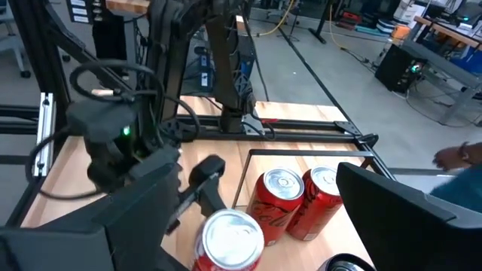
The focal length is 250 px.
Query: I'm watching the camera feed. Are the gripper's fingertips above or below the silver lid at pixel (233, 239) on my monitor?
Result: Above
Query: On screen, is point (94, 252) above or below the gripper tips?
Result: Below
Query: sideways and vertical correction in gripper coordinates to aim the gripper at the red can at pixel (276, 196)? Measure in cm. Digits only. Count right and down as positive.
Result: (3.6, 11.9)
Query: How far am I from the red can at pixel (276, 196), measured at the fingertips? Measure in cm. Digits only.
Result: 19.9
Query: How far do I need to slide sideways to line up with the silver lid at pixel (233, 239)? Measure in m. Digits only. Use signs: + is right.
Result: -0.015
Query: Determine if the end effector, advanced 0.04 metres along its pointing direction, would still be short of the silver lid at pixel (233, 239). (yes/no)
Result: Yes
